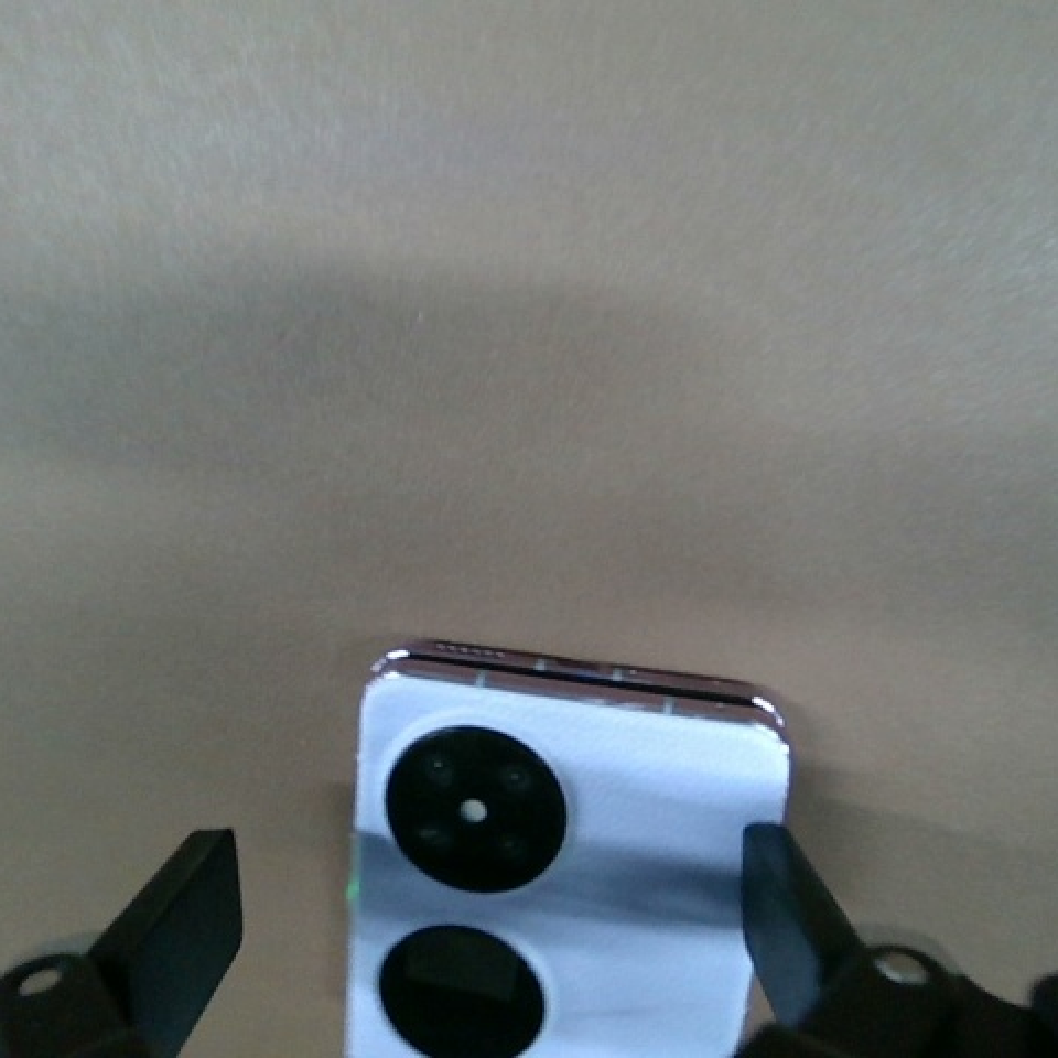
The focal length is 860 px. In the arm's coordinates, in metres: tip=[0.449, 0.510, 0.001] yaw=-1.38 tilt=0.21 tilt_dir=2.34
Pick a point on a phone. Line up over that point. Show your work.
Phone: pixel (565, 871)
Where the gripper would land: (491, 842)
Offset right in the image ≈ 0.016 m
Offset up in the image ≈ 0.006 m (measured parallel to the ground, though from here the point appears below the landing spot)
Image right, in the arm's axes = (cos(yaw), sin(yaw)) = (cos(-1.38), sin(-1.38)) = (0.190, -0.982)
Image up, in the arm's axes = (-sin(yaw), cos(yaw)) = (0.982, 0.190)
Move = offset right · image right + offset up · image up = 0.016 · (0.190, -0.982) + 0.006 · (0.982, 0.190) = (0.009, -0.015) m
Target = tip + move = (0.449, 0.510) + (0.009, -0.015) = (0.458, 0.495) m
Length of the move = √(0.009² + (-0.015)²) = 0.017 m
Already lined up (within 0.02 m)? 0.017 < 0.02, so yes
